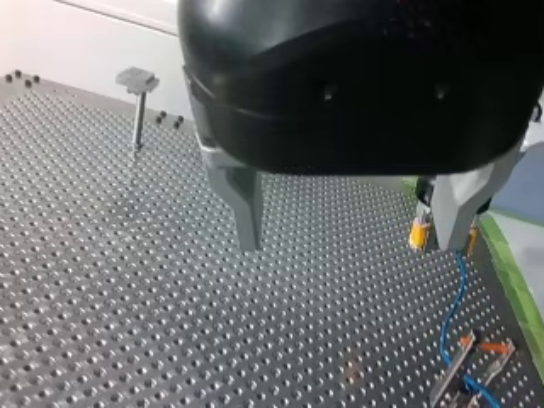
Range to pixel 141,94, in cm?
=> approximately 72 cm
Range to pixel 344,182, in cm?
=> approximately 86 cm
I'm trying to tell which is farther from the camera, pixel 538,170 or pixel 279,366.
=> pixel 538,170
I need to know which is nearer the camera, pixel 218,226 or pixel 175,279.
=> pixel 175,279
